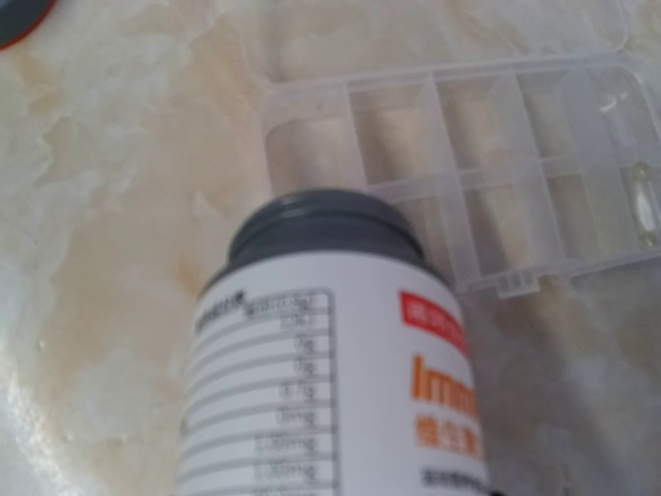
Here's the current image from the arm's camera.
[request] The point at (69, 400) or the point at (570, 129): which one is nearer the camera?
[reply] Of the point at (69, 400) and the point at (570, 129), the shallower in depth is the point at (69, 400).
[request] What is the Euclidean distance between the point at (94, 90) and the point at (570, 129) (mm)?
[reply] The vector from the point at (94, 90) to the point at (570, 129) has a length of 159 millimetres.
[request] The point at (526, 106) — depth (mm)?
[reply] The camera is separated from the point at (526, 106) by 168 millimetres.
[request] Please tell me the depth of the point at (44, 445) as seen from the camera. (Unit: mm)
[reply] Measured from the camera, the point at (44, 445) is 136 millimetres away.
